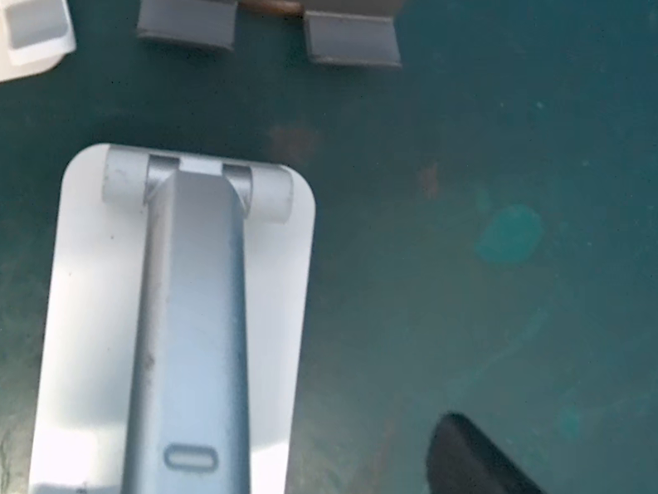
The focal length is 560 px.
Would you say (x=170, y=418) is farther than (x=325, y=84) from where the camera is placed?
No

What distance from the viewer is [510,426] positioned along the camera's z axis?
7.45 inches

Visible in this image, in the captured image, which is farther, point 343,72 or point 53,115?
point 343,72

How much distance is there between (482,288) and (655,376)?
58 mm

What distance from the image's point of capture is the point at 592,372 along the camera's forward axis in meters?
0.194

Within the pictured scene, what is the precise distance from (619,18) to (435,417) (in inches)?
4.67

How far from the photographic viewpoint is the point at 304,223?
5.92 inches

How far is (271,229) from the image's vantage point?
14.7 cm

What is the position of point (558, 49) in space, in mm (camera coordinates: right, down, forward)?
(63, -54, 174)

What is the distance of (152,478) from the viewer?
0.299 feet

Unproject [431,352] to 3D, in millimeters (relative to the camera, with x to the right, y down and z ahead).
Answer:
(26, 26, 178)

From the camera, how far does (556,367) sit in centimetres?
19.1

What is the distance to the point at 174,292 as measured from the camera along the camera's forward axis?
0.107m

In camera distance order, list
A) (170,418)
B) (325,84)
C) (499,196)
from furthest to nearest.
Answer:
(499,196), (325,84), (170,418)

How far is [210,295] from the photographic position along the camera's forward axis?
0.110m

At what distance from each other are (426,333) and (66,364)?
0.324ft

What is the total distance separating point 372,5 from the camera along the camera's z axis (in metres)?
0.140

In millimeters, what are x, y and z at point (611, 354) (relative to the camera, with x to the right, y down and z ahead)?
(77, 26, 195)

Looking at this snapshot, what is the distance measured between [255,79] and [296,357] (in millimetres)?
70

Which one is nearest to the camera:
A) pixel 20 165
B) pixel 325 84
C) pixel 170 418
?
pixel 170 418

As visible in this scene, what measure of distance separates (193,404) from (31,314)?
0.069 meters

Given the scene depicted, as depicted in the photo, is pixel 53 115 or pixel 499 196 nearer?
pixel 53 115
